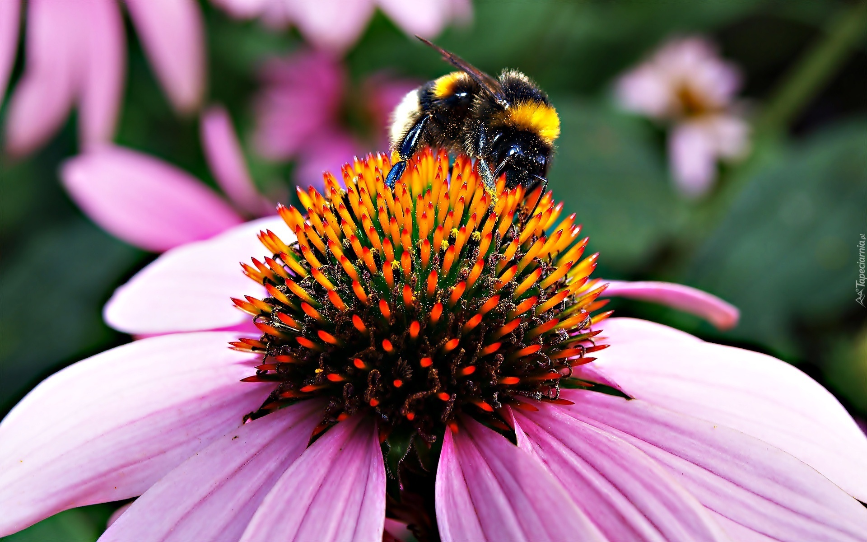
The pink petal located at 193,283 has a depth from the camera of 124 mm.
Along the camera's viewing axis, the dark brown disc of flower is 110 mm out.
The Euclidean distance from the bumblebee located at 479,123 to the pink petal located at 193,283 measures 33 mm.
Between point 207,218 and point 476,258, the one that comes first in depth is point 476,258.
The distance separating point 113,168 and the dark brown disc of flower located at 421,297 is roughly 53 mm.
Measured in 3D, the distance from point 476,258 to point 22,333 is 78 mm.
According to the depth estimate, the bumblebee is 121 mm from the camera.
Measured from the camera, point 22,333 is 163 mm away.
